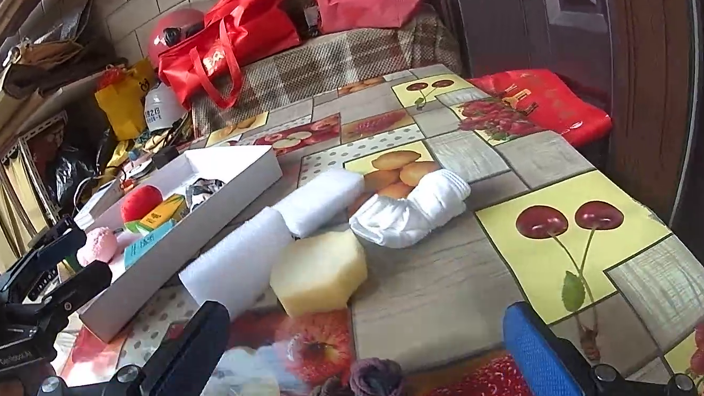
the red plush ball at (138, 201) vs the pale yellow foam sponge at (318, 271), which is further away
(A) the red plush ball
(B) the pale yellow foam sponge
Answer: A
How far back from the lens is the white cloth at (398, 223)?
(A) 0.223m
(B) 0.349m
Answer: A
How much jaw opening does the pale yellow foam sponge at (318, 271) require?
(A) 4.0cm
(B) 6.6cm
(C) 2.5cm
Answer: B
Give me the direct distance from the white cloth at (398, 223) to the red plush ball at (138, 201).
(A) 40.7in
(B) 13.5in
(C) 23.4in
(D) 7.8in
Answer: B
